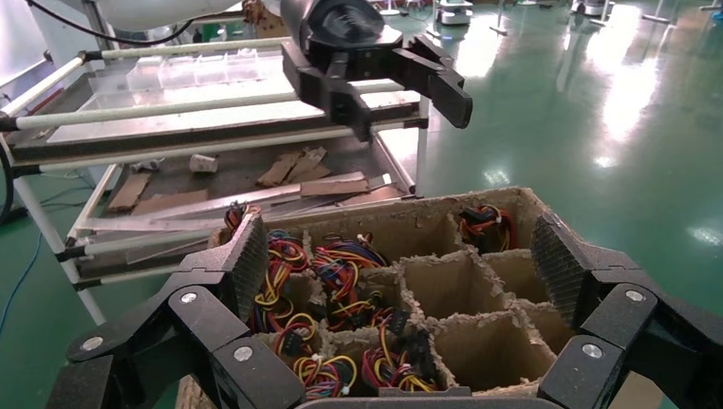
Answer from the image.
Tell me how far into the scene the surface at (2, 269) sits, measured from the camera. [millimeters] about 1789 millimeters
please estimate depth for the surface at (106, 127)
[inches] about 44 inches
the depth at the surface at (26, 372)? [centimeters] about 137 centimeters
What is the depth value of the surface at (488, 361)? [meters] about 0.42 meters
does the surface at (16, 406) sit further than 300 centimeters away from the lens no
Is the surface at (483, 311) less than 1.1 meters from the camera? yes
